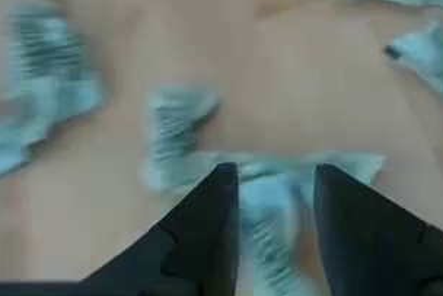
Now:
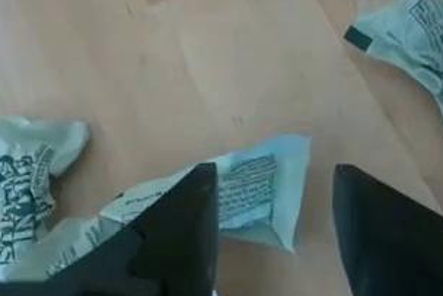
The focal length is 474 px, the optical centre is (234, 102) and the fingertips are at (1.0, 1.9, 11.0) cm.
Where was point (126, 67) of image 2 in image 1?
[239, 61]
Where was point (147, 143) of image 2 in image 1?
[250, 110]
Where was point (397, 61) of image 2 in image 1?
[417, 70]
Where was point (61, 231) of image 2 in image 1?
[196, 156]
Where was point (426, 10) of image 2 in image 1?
[441, 38]
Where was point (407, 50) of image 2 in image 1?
[425, 63]
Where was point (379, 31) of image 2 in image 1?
[408, 49]
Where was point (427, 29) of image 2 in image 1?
[440, 51]
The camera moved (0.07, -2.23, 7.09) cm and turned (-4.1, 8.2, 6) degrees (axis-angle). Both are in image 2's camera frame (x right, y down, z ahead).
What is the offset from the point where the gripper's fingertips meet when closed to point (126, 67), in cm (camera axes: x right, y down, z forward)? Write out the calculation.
In image 1: (239, 61)
Lens distortion: small
Corrected for the turn = (239, 61) rotated by (4.1, -8.2, -6) degrees = (164, 29)
Shift in x = 164 − 126 = 38 px
Pixels from centre = 164 − 234 = -70 px
Depth = (focal length × move right − pixels from centre × move ahead) / shift = (474 × 0.07 − (-70) × 7.09) / 38 = (33.18 − (-496.3)) / 38 = 529.48 / 38 = 13.9 cm
Right of the camera = (x − centre x) × depth / focal length = (126 − 234) × 13.9 / 474 = -3.2 cm
Down from the camera = (y − centre y) × depth / focal length = (67 − 102) × 13.9 / 474 = -1.0 cm
Offset = (right, down, depth) − fingertips = (-3.2, -1.0, 13.9) − (1.0, 1.9, 11.0) = (-4.2, -2.9, 2.9) cm
Would the fingertips close on that exact spot? no
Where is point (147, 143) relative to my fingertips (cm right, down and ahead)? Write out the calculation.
In image 1: (250, 110)
Lens distortion: small
Corrected for the turn = (250, 110) rotated by (4.1, -8.2, -6) degrees = (181, 78)
Shift in y = 78 − 143 = -65 px
Pixels from centre = 78 − 102 = -24 px
Depth = (focal length × move down − pixels from centre × move ahead) / shift = (474 × (-2.23) − (-24) × 7.09) / (-65) = (-1057.02 − (-170.16)) / (-65) = -886.86 / (-65) = 13.6 cm
Right of the camera = (x − centre x) × depth / focal length = (147 − 234) × 13.6 / 474 = -2.5 cm
Down from the camera = (y − centre y) × depth / focal length = (143 − 102) × 13.6 / 474 = 1.2 cm
Offset = (right, down, depth) − fingertips = (-2.5, 1.2, 13.6) − (1.0, 1.9, 11.0) = (-3.5, -0.7, 2.6) cm
Would the fingertips close on that exact spot? no
